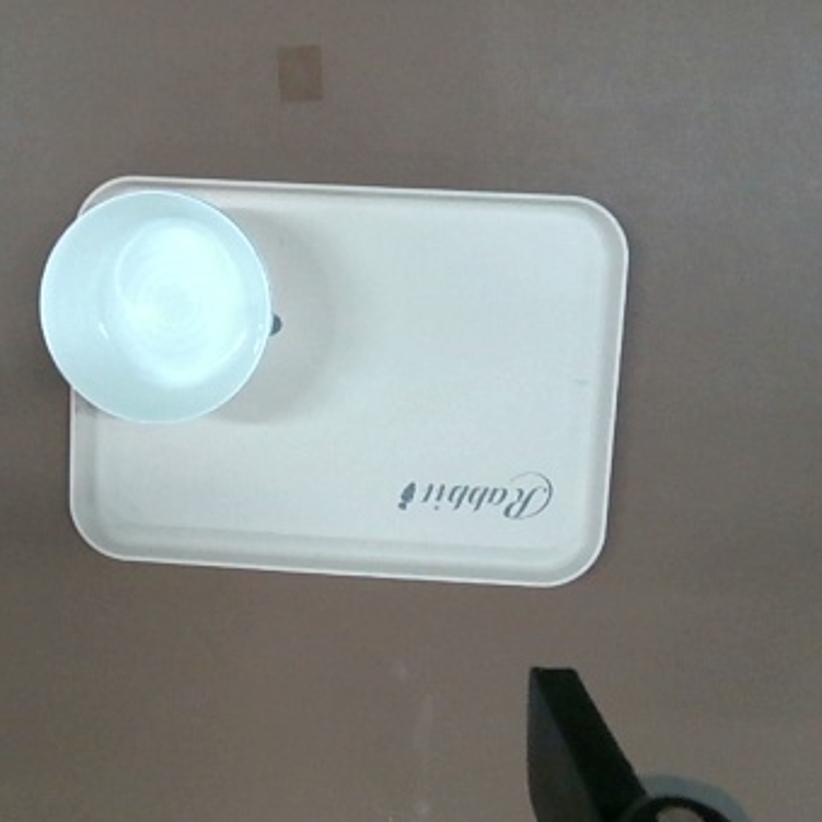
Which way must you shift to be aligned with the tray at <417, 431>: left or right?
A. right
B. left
A
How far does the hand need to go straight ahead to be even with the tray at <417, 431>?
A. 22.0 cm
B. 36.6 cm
B
